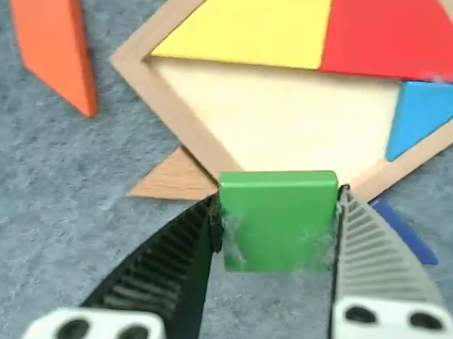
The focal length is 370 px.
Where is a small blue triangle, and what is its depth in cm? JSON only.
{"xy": [425, 114], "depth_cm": 15.1}
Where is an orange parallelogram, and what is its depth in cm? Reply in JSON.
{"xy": [50, 28], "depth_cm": 14.8}
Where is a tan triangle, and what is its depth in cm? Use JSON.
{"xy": [172, 182], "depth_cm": 16.6}
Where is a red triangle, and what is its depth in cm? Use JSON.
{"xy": [389, 21], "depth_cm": 14.1}
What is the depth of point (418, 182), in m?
0.171
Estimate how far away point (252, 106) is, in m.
0.161
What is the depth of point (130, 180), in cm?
17.7
